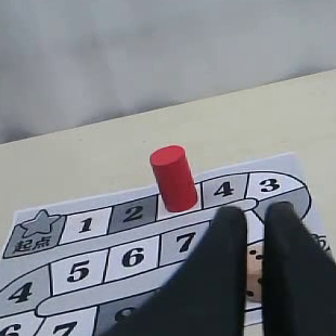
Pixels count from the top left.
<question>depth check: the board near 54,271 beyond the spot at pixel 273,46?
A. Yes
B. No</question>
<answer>B.</answer>
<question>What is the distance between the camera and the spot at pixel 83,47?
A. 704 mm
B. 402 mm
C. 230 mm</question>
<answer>A.</answer>
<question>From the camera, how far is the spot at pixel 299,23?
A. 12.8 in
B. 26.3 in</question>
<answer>B.</answer>
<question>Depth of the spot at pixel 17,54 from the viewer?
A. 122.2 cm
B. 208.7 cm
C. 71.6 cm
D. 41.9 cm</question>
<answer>C.</answer>
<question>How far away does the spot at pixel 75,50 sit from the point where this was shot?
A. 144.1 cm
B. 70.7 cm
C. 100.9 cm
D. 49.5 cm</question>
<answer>B.</answer>
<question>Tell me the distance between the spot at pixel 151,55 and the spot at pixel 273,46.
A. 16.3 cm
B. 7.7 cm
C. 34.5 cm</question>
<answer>A.</answer>
